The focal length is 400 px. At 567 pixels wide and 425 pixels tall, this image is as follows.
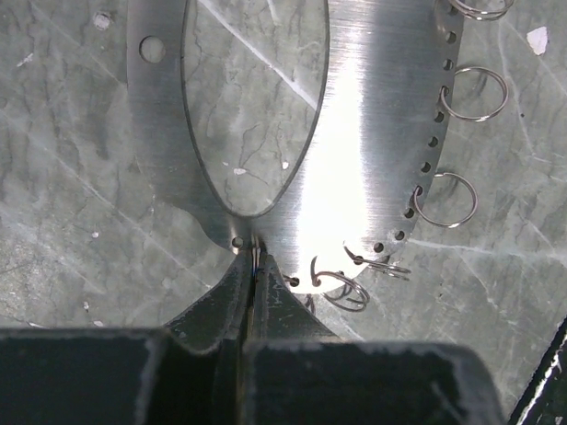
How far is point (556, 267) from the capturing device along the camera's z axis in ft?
0.580

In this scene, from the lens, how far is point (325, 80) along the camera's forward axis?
146 mm

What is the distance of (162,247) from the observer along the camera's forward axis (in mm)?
151

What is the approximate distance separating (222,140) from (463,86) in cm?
9.5

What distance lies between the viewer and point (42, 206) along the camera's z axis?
5.59 inches

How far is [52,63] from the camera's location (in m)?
0.133

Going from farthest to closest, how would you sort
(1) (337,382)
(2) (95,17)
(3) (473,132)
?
(3) (473,132), (2) (95,17), (1) (337,382)

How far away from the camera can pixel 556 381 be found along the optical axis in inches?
7.43

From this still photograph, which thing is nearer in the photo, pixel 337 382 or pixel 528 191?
pixel 337 382

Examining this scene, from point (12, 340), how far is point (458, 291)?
0.172 m

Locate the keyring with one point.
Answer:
[446,200]

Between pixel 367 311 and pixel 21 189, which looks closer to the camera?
pixel 21 189

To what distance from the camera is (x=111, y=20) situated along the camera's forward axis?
0.434 ft

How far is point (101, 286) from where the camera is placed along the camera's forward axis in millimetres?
151

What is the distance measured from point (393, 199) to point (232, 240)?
0.214 feet

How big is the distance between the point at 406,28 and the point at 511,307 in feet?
0.420

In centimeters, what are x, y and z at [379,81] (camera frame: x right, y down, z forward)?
(3.6, -4.9, 14.8)

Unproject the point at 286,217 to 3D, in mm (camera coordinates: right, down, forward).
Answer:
(1, 2, 155)
